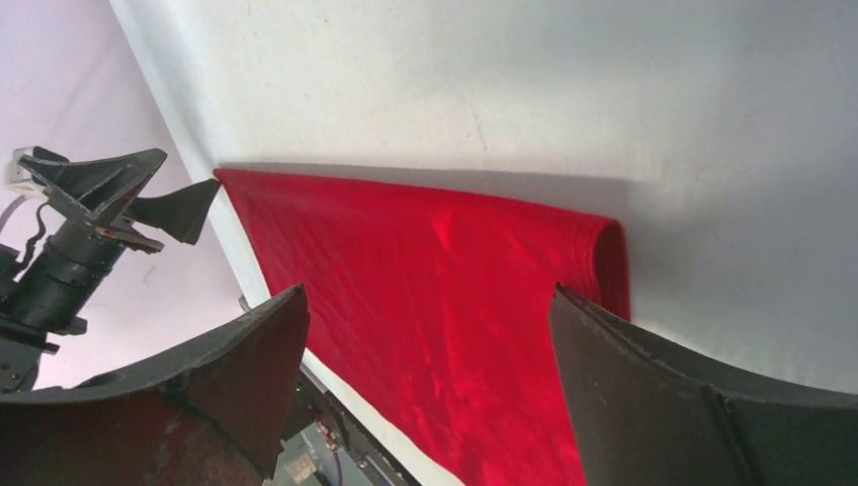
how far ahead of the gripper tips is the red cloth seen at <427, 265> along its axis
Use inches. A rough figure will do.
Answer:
Something like 2 in.
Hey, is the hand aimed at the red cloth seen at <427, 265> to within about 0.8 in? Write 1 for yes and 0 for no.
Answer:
0
